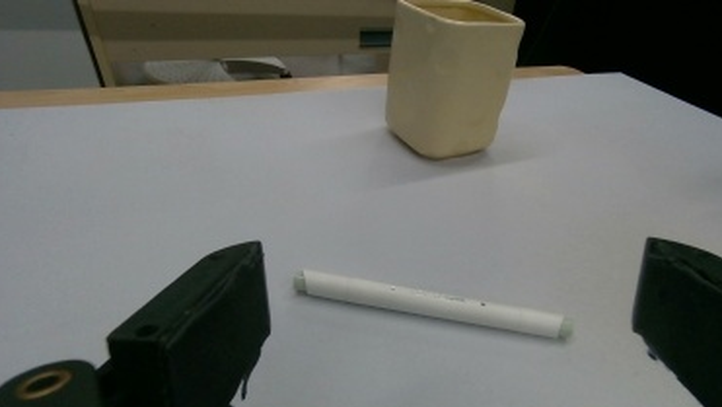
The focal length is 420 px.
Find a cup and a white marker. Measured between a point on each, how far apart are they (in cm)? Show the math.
Cup: pixel (454, 45), depth ≈ 29.2 cm
White marker: pixel (320, 285), depth ≈ 21.9 cm
Offset across the image ≈ 17.5 cm
Depth offset = 29.2 − 21.9 = 7.3 cm
Distance = √(offset across the image² + depth offset²) = √(17.5² + 7.3²) = 19.0 cm
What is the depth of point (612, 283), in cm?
26.2
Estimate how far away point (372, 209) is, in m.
0.29
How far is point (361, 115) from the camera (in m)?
0.41
